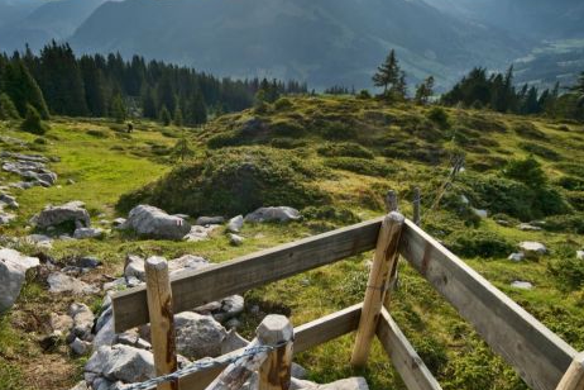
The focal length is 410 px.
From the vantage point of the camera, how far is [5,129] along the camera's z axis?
3712 cm

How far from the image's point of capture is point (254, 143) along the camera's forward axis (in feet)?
106

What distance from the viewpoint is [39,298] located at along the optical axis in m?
7.19

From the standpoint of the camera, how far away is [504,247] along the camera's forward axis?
12.1 m

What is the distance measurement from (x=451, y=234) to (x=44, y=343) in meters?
11.1

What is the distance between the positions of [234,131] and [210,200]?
1986cm

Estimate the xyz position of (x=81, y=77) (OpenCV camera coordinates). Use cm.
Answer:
(-4003, -2124, 7830)

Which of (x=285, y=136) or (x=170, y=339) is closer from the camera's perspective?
(x=170, y=339)

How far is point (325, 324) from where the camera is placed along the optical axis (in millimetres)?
4966

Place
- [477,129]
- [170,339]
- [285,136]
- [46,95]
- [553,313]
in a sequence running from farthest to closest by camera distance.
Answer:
[46,95], [477,129], [285,136], [553,313], [170,339]

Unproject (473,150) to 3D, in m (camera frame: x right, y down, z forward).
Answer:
(13.01, -2.82, 33.34)

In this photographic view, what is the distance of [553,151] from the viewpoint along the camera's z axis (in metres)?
37.7

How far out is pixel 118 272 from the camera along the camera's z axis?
29.2 feet

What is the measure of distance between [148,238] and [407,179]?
1367cm

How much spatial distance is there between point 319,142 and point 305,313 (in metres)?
23.5

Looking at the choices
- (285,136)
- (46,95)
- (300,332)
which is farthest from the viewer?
(46,95)

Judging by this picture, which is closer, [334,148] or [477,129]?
[334,148]

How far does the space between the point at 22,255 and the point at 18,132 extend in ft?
117

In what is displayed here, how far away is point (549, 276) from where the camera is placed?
401 inches

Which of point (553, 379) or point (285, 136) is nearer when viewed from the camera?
point (553, 379)

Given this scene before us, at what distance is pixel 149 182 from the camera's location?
17.9 meters

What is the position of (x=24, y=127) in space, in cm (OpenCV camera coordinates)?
(-2646, -642, 3949)

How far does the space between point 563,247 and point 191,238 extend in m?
10.6
